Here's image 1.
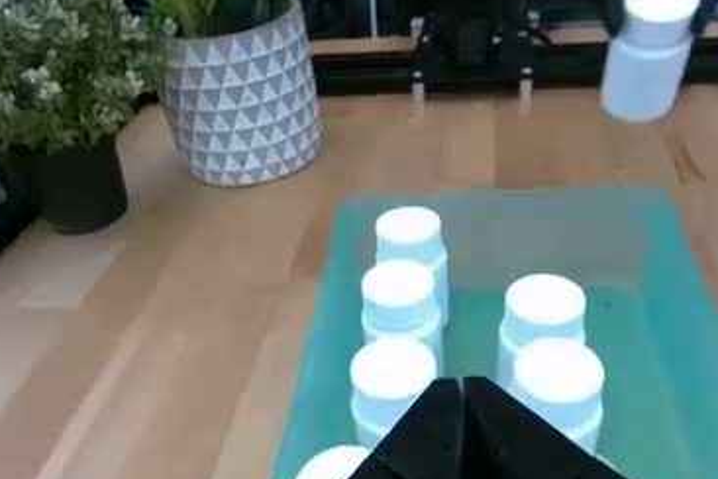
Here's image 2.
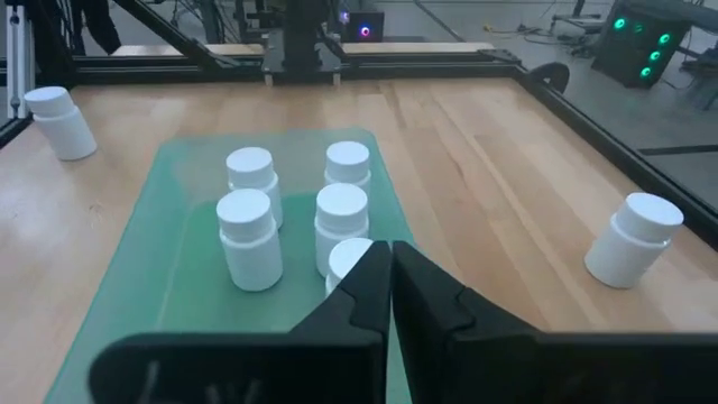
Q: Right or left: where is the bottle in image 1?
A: right
